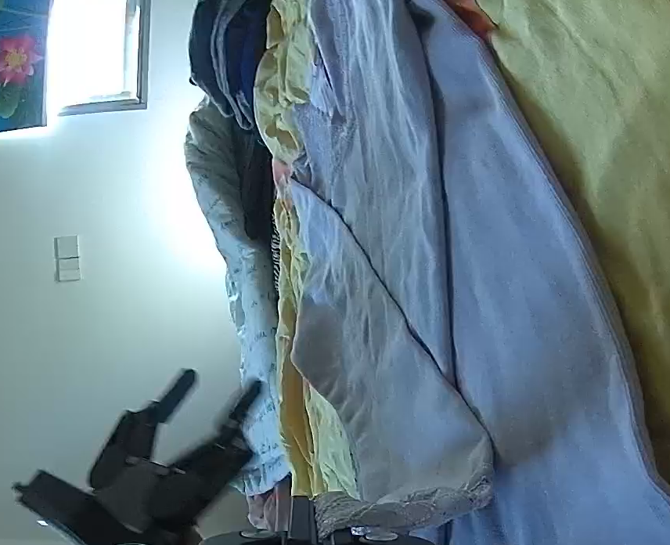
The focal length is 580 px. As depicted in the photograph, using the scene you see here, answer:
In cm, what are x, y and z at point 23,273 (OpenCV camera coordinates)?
(-121.6, -3.4, 207.0)

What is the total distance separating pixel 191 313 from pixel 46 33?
1310 millimetres

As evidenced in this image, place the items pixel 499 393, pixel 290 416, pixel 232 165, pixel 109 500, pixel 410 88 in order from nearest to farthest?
pixel 499 393
pixel 410 88
pixel 109 500
pixel 290 416
pixel 232 165

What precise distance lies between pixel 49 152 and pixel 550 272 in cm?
228.7

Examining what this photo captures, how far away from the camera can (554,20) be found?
14.9 cm

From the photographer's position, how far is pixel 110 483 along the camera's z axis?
39.9 centimetres

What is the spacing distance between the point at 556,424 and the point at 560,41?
109 millimetres

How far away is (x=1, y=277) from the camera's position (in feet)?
6.730

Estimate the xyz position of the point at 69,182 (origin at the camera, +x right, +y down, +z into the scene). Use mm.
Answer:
(-1017, -379, 2090)

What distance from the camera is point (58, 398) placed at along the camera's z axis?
2.117 meters

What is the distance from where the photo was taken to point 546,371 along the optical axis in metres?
0.160

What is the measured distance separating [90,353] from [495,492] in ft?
7.258

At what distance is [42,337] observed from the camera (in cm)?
209.8

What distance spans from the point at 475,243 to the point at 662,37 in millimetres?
111

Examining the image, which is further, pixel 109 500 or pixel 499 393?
pixel 109 500

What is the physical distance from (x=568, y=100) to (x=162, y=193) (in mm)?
2153

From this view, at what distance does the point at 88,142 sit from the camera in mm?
2094

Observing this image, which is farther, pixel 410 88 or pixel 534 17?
pixel 410 88

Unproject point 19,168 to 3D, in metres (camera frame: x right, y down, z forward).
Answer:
(-1.222, -0.454, 2.044)

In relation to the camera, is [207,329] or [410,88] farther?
[207,329]

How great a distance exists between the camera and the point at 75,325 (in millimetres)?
2122

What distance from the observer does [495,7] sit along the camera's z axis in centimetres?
18.2

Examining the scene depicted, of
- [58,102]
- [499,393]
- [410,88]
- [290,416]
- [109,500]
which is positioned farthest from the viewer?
[58,102]
